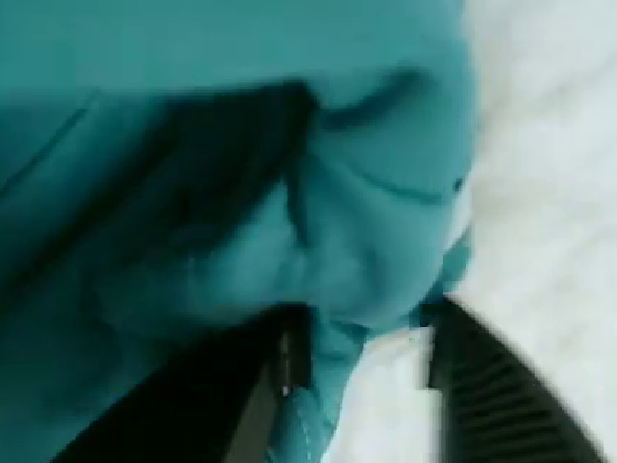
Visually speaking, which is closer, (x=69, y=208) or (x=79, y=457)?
(x=79, y=457)

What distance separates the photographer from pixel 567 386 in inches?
5.10

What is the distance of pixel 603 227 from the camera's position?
0.12 metres

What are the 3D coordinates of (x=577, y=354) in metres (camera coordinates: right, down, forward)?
(0.054, 0.025, 0.128)

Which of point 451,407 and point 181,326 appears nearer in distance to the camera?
point 451,407

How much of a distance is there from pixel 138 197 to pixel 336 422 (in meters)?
0.06

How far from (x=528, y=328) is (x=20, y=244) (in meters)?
0.10

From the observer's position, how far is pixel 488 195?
118mm

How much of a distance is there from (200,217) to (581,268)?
0.07m

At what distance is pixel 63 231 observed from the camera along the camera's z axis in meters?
0.12

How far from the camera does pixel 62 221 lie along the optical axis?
11.5 centimetres

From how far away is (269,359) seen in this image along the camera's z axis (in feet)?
0.37

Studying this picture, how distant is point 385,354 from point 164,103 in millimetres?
62

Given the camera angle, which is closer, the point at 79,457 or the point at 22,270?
the point at 79,457

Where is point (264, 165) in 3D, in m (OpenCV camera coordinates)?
(-0.008, -0.011, 0.112)

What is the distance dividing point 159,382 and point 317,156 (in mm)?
44

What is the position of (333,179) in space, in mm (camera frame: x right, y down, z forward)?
(4, -9, 106)

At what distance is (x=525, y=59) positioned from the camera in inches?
4.38

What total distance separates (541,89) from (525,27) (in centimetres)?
1.1

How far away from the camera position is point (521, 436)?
0.297 feet

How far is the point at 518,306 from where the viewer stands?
124mm
